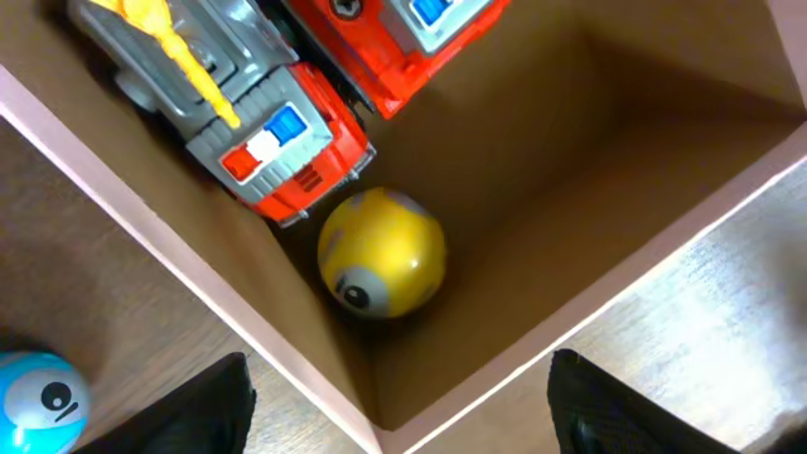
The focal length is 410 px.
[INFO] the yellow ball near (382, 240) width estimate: 5.6 cm
